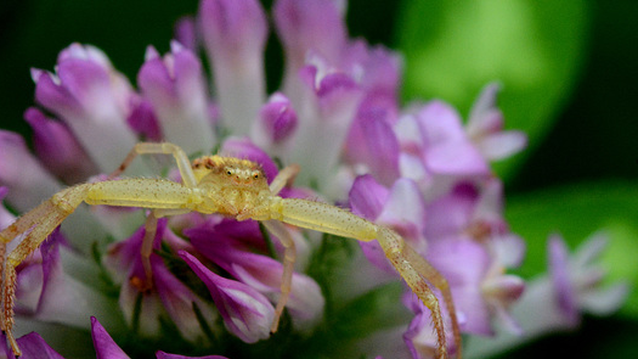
Depth estimate for the crab spider at 232,201, please. Give it in inches.
1.7 in.
